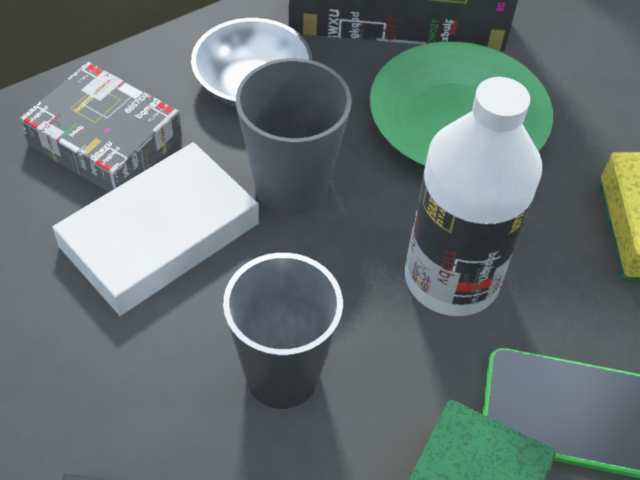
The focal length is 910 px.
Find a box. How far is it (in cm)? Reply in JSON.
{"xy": [156, 227], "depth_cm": 64.0}
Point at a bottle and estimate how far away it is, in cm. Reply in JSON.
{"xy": [473, 202], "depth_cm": 53.6}
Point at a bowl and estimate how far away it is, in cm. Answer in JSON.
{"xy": [242, 53], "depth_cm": 77.2}
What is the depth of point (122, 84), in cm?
71.3
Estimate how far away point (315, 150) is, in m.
0.613
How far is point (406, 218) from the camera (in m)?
0.685
